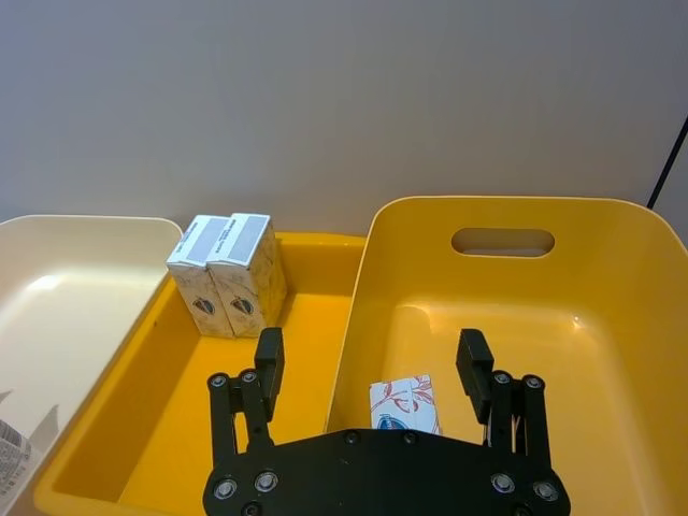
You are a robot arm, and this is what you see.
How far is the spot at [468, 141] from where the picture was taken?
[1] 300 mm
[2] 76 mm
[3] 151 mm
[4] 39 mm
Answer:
[1] 300 mm
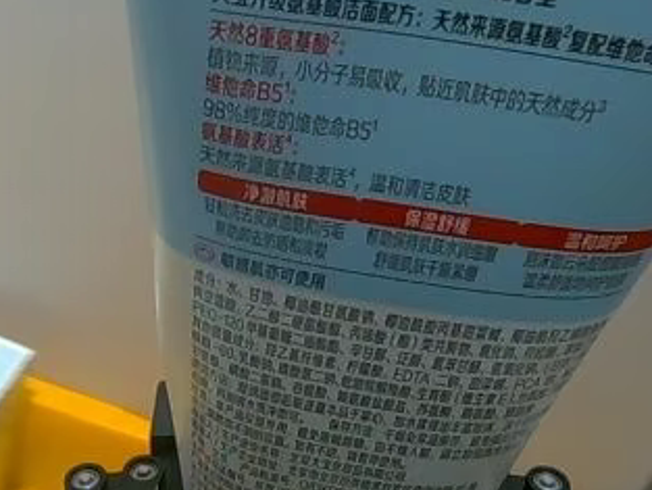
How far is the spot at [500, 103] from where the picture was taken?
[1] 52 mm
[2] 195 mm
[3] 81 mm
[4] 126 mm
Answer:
[3] 81 mm
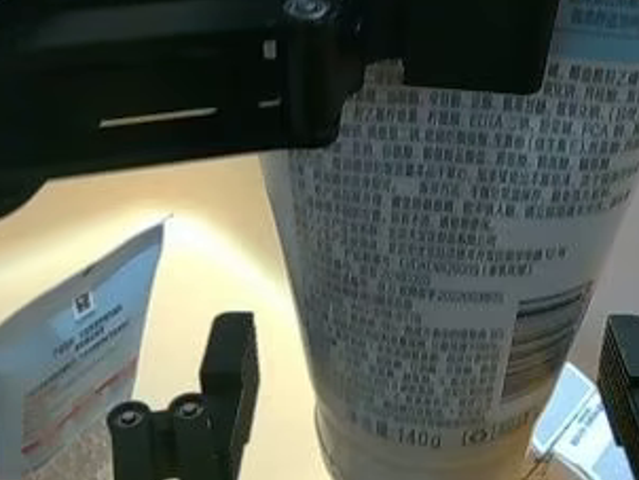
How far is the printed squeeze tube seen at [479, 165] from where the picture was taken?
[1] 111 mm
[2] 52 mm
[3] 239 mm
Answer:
[1] 111 mm
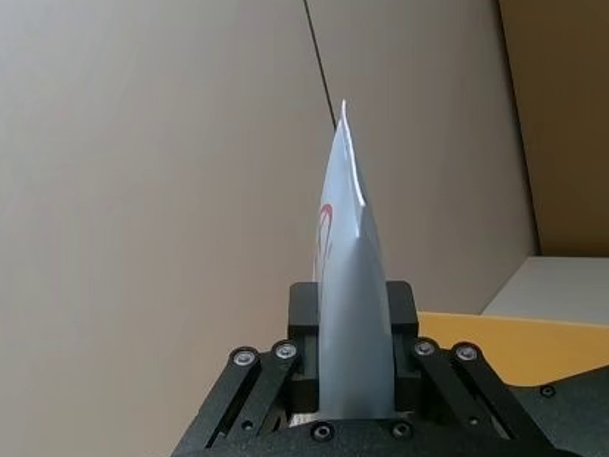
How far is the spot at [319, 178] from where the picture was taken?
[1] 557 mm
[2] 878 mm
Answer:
[1] 557 mm
